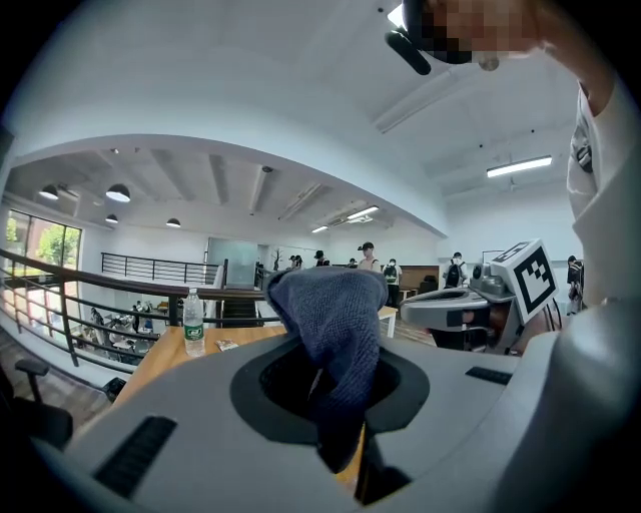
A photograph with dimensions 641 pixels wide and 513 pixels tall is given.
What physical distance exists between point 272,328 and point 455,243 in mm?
4246

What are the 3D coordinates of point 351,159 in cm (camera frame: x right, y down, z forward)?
(35.0, -113.9, 160.6)

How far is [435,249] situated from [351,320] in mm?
4579

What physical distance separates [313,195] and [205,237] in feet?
14.127

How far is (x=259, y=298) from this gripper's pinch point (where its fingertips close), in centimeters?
112.1

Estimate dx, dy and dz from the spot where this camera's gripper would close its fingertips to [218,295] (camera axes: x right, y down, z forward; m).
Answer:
(-0.735, 0.226, 0.829)

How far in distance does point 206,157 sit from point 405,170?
14.170 ft

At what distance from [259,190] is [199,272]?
369.5 cm

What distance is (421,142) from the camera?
2.024 meters

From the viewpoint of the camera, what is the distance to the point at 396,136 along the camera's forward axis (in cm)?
202.5

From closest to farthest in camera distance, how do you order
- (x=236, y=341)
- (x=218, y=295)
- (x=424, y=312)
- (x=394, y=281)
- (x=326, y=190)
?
(x=424, y=312) < (x=236, y=341) < (x=218, y=295) < (x=394, y=281) < (x=326, y=190)

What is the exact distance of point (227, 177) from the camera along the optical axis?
3.761m

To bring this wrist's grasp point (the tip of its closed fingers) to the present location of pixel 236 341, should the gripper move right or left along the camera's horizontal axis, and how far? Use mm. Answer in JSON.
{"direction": "left", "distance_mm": 488}

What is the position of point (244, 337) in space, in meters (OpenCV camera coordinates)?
(-0.462, 0.492, 0.795)

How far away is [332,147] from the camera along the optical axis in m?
1.479

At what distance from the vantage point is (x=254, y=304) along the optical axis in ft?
16.900

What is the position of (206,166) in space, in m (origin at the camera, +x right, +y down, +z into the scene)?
(-2.988, -2.324, 3.062)

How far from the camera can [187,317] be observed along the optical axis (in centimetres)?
50.6

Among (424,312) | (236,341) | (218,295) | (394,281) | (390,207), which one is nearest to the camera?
(424,312)

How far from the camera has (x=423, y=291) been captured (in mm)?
3560

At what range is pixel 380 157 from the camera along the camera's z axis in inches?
75.35

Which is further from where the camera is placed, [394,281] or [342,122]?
[394,281]

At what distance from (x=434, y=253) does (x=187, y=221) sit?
26.439ft

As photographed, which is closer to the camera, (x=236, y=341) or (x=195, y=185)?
(x=236, y=341)

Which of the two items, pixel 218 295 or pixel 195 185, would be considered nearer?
pixel 218 295

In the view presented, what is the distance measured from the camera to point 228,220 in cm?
529.7

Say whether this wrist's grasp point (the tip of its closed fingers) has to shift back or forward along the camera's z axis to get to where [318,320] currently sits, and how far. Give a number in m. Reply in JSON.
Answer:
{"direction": "back", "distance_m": 0.030}
